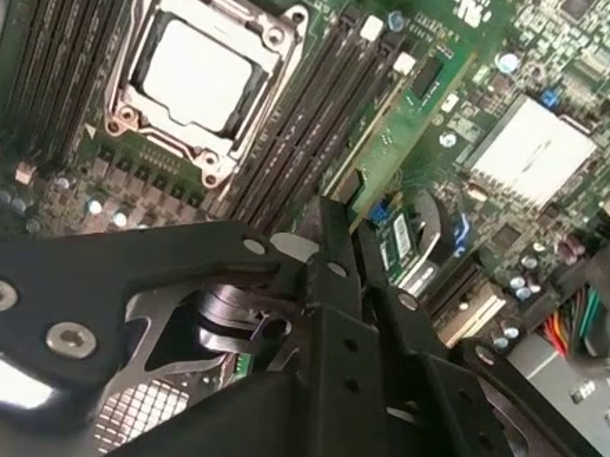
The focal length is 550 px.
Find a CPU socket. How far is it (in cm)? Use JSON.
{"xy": [206, 65], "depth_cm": 25.4}
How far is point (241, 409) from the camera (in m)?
0.081
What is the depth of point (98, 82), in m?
0.269
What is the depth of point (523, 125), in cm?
25.7
